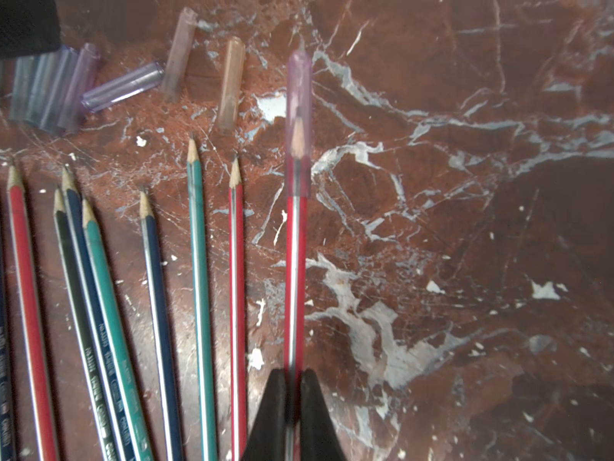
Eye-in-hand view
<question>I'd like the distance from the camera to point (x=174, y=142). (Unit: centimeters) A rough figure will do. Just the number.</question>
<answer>14</answer>
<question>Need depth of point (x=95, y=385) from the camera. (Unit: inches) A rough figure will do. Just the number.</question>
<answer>5</answer>
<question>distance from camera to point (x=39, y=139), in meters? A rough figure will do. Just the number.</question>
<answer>0.14</answer>
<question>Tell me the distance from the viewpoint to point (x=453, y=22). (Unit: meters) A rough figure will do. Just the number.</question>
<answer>0.14</answer>
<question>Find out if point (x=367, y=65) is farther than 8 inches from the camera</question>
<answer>No</answer>
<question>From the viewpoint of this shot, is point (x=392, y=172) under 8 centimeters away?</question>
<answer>No</answer>
